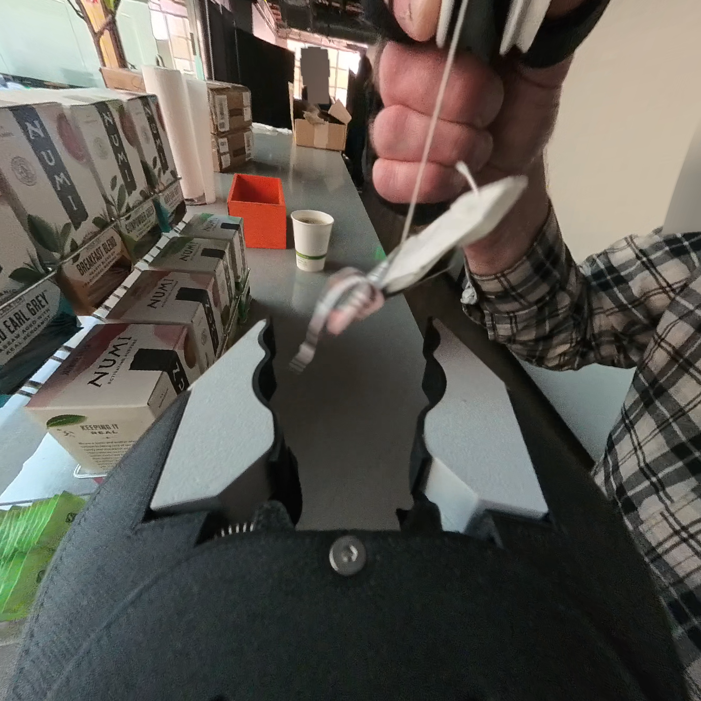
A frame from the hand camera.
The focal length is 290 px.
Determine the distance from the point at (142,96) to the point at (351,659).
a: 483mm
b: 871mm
a: 483mm
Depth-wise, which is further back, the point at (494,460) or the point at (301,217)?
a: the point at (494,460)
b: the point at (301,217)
b: the point at (301,217)
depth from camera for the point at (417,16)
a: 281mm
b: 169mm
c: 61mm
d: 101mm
d: 101mm
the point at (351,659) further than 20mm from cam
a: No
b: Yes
b: Yes
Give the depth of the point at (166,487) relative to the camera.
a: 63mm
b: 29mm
a: 63mm
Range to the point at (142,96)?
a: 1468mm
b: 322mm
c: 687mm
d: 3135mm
b: 322mm
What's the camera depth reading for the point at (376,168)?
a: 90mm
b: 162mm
b: 162mm
